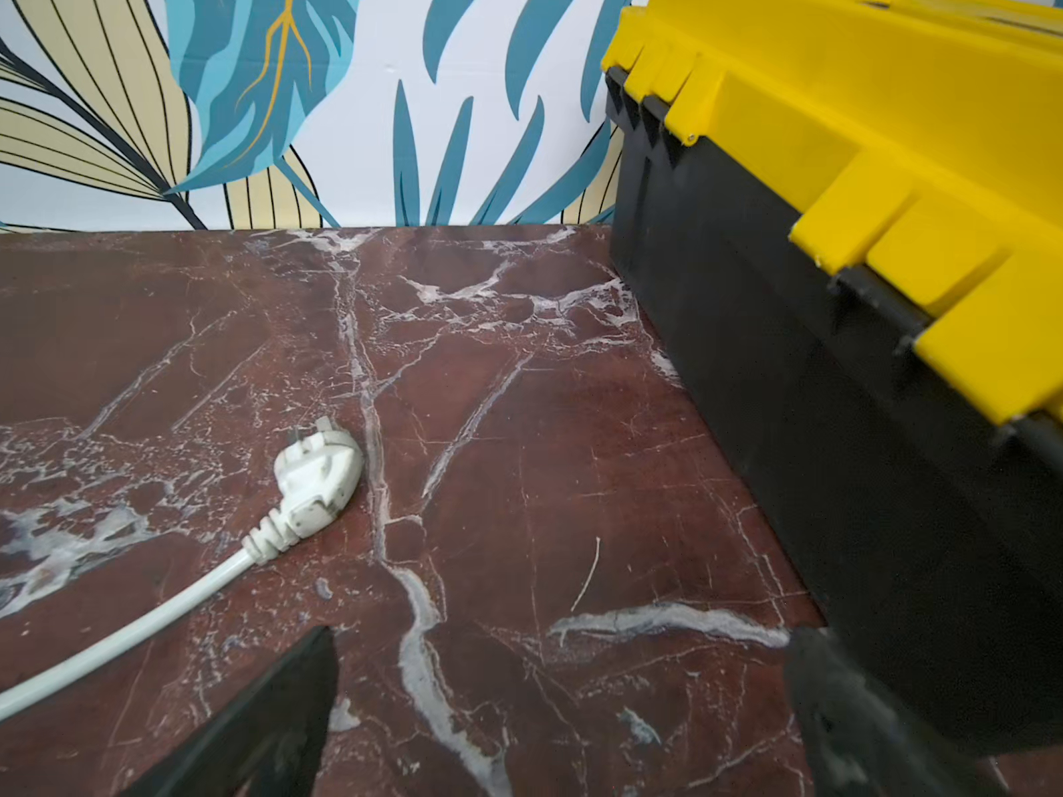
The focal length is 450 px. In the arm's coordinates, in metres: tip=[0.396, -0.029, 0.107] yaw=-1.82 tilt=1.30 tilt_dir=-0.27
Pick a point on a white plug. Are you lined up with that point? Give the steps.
White plug: pixel (322, 461)
Spot straight below the gripper: (541, 754)
Gap right in the picture ≈ -0.100 m
Gap up in the picture ≈ 0.087 m
Picture right, in the arm's axes = (cos(yaw), sin(yaw)) = (cos(-1.82), sin(-1.82)) = (-0.247, -0.969)
Picture up, in the arm's axes = (-sin(yaw), cos(yaw)) = (0.969, -0.247)
Move = gap right * picture right + gap up * picture up = -0.100 * (-0.247, -0.969) + 0.087 * (0.969, -0.247) = (0.109, 0.075) m
Target = tip + move = (0.396, -0.029) + (0.109, 0.075) = (0.505, 0.046) m
Length of the move = sqrt(0.109^2 + 0.075^2) = 0.132 m
Lined up (within 0.02 m)? 0.132 >= 0.02, so no
